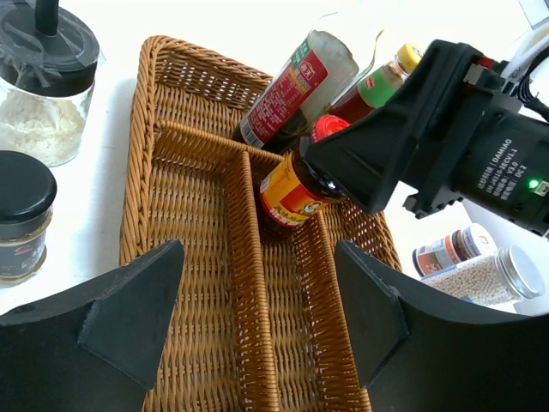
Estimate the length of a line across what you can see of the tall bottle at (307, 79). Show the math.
Real span ≈ 5.6 cm
Endpoints: (287, 62), (332, 101)
Apparent span = √((332 − 287)² + (101 − 62)²) = 60 px
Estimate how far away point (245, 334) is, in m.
0.274
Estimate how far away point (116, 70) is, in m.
0.366
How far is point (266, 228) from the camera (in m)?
0.332
